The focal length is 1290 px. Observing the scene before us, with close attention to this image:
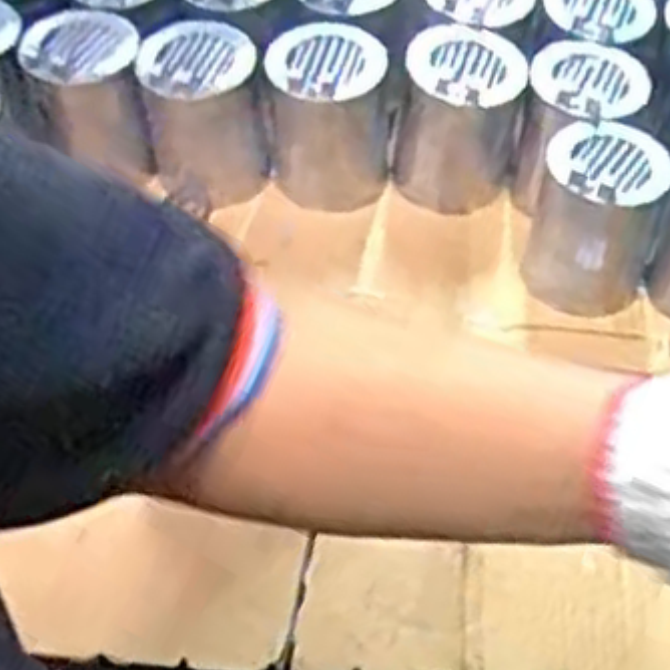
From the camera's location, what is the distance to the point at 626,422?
401mm

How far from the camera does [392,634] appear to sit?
2.562ft

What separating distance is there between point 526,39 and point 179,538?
46.7 cm

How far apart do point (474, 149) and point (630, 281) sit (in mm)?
178

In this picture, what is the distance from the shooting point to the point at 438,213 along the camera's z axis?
3.382ft

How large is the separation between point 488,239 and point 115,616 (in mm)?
421

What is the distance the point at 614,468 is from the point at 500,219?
2.111 feet

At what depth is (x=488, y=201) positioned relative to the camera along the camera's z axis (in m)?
1.030

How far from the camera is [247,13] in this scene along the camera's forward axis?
1015mm

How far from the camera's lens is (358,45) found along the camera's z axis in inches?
38.71

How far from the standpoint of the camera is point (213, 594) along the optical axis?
2.630 feet

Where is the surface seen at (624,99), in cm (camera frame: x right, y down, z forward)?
(21.7, -17.6, 96.1)

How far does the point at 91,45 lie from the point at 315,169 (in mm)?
192

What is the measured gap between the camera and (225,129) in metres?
0.976

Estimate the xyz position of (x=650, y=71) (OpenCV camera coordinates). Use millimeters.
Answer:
(241, -201, 978)

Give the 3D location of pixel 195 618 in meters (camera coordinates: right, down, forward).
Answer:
(-0.086, 0.175, 0.798)

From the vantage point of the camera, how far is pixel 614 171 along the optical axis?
90.5 cm

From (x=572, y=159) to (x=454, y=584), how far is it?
0.314 m
